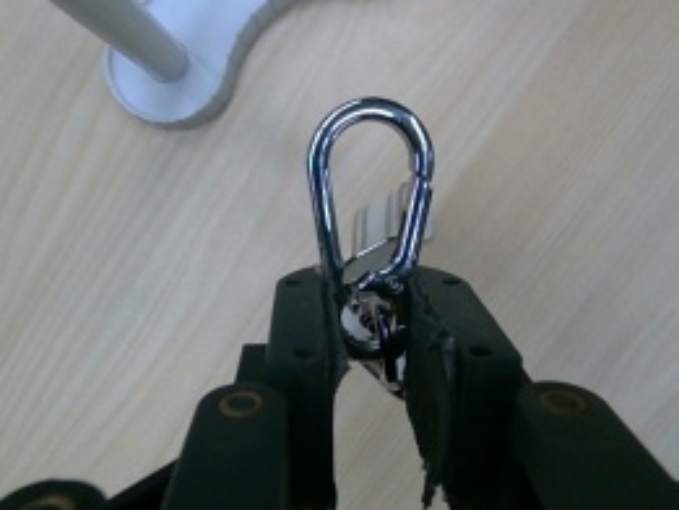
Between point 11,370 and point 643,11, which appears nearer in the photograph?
point 643,11

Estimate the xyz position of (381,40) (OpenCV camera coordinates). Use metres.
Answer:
(0.019, -0.100, 0.267)

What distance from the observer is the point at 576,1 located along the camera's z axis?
0.860ft

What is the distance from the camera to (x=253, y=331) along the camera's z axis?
273 millimetres

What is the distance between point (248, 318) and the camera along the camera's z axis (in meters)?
0.274

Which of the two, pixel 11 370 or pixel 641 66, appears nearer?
pixel 641 66

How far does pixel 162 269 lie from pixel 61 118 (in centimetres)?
9.1

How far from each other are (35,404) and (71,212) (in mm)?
101

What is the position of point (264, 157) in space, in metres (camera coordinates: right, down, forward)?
(-0.036, -0.046, 0.271)

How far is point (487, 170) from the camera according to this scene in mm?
265

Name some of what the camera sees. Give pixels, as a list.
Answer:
- carabiner (370, 196)

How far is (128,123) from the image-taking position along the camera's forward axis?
27.5 cm

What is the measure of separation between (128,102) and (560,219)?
0.208m

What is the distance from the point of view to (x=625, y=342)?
0.264 m

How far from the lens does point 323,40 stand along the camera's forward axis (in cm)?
26.8

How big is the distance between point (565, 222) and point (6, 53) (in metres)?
0.285

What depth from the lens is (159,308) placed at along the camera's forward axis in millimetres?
276
